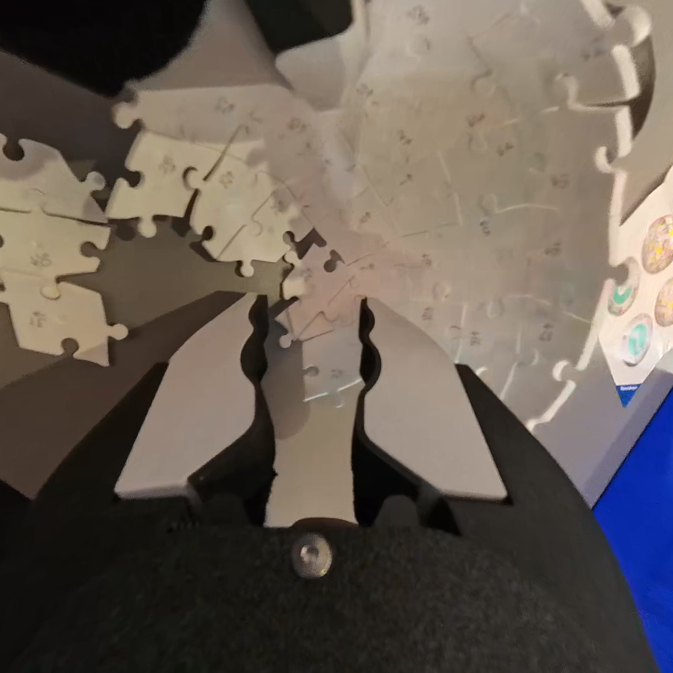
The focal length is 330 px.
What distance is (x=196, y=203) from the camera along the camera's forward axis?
11.2cm

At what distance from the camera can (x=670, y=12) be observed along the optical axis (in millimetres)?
233

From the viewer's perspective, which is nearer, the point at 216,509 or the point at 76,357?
the point at 216,509

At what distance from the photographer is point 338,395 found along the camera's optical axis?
0.170 m

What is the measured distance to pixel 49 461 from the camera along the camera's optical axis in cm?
11.7

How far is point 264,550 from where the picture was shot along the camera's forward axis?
0.050m

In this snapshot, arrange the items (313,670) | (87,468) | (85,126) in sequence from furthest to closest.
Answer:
(85,126) > (87,468) > (313,670)

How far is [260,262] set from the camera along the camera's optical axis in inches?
5.48

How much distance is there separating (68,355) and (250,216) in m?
0.084

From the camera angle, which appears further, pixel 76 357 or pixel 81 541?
pixel 76 357

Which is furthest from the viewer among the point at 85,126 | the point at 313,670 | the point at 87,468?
the point at 85,126

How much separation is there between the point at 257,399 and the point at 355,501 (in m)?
0.133

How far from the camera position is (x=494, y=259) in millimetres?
116

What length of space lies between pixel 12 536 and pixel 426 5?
208mm

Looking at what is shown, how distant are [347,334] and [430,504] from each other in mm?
95

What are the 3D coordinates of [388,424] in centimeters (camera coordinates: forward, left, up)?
(7.6, -1.1, -2.0)

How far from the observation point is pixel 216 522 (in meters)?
0.056

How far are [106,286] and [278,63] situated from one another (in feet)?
0.321

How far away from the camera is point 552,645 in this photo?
0.146 feet

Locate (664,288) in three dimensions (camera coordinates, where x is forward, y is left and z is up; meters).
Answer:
(0.296, -0.274, 0.041)

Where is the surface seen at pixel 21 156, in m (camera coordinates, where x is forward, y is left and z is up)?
(0.098, 0.101, 0.058)

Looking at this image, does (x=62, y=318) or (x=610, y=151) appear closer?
(x=610, y=151)

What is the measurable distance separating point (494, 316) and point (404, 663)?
0.102 metres
